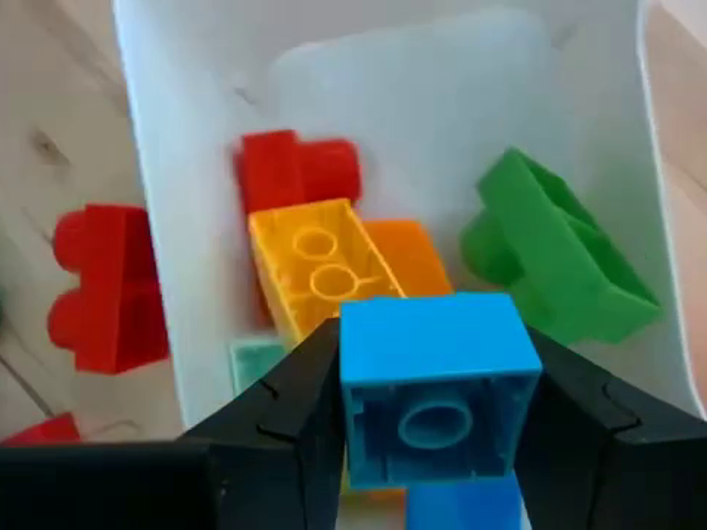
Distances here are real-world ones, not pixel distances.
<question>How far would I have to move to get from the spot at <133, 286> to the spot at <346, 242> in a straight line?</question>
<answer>That's roughly 8.7cm.</answer>
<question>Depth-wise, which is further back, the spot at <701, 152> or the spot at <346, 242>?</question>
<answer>The farther one is the spot at <701, 152>.</answer>
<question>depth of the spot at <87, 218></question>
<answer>Somewhere near 18.1cm.</answer>
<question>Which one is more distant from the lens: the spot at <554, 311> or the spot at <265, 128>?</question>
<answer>Probably the spot at <265, 128>.</answer>
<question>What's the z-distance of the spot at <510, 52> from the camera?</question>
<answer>The camera is 18.4cm from the spot at <510, 52>.</answer>
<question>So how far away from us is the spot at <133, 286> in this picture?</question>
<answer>About 18.2cm from the camera.</answer>
